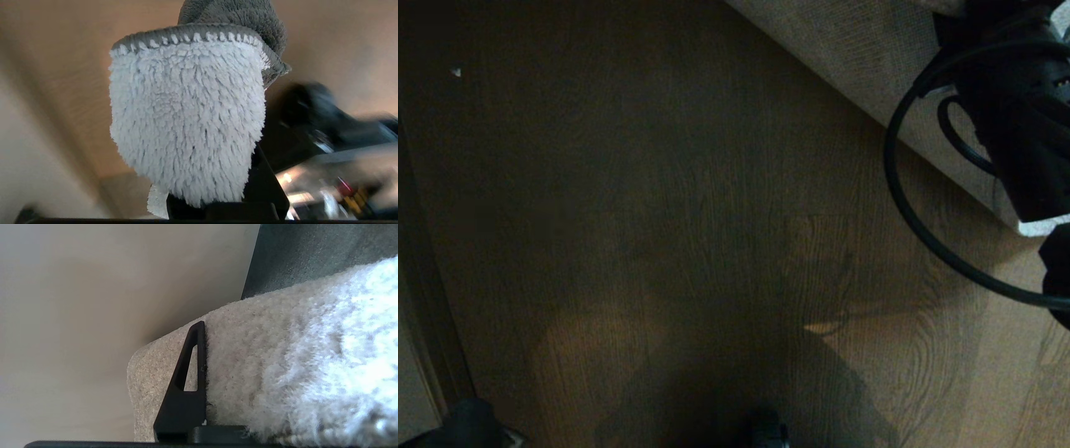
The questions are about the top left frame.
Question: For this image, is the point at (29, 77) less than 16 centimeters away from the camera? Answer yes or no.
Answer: no

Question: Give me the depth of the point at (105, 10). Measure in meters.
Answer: 0.345

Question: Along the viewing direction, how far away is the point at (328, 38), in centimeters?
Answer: 44.8

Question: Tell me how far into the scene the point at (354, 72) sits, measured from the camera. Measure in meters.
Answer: 0.517

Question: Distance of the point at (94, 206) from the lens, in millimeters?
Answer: 565

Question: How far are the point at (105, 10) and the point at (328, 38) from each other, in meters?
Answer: 0.463

